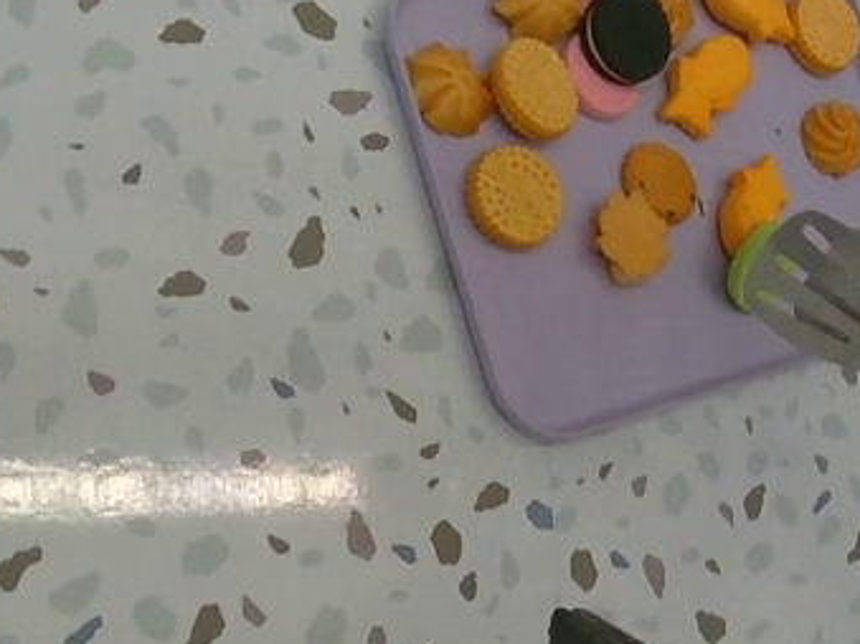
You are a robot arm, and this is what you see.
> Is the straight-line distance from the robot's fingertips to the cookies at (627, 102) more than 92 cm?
No.
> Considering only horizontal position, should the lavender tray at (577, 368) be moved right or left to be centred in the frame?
Left.
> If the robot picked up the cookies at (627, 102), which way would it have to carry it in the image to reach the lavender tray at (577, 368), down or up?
Down.
